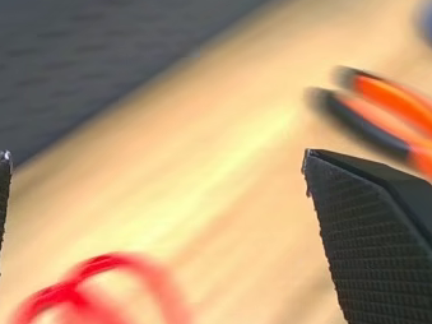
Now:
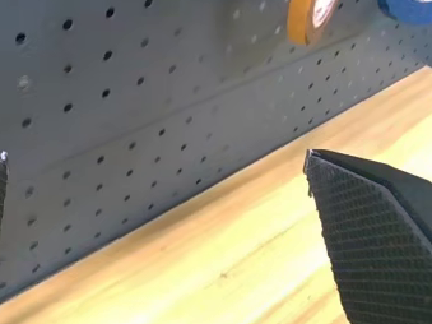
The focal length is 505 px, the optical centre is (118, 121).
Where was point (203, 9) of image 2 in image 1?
out of view
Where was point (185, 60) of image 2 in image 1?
out of view
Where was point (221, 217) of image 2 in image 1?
[209, 83]
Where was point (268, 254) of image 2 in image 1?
[259, 112]
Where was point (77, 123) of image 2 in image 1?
out of view
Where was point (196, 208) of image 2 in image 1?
[184, 78]
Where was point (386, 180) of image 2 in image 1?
on the gripper
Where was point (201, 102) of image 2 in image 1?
out of view
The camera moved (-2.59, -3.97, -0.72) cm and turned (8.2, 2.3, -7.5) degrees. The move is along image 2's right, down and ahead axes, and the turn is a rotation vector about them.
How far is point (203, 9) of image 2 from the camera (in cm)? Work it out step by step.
Same point in image 1: out of view, so can't triangulate
Estimated depth ≈ 28.3 cm
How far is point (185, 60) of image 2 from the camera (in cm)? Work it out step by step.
Same point in image 1: out of view, so can't triangulate
Estimated depth ≈ 30.0 cm
